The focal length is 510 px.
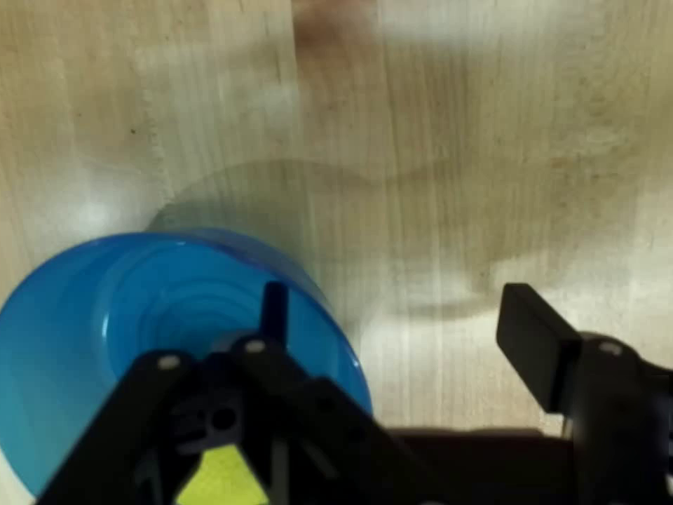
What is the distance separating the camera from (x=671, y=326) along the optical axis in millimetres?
184

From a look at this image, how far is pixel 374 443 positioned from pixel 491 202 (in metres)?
0.11

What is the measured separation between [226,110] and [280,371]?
0.10m

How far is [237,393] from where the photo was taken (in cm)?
11.1

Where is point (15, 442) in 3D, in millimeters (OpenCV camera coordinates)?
(-94, 55, 144)

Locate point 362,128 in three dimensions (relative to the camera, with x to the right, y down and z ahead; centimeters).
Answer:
(0.8, -4.1, 17.1)

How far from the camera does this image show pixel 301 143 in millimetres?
174

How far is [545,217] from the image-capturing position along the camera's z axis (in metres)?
0.18

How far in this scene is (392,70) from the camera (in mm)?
165

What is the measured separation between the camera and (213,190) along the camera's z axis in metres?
0.18

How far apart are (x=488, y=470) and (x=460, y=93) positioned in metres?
0.12

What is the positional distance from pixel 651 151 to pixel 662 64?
0.03 metres

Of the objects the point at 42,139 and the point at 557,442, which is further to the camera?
the point at 42,139

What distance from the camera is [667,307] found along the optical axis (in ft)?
0.60

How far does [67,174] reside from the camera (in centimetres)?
18.1

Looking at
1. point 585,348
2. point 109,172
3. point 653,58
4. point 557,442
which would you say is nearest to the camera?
point 557,442

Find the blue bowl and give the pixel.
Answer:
[57,358]
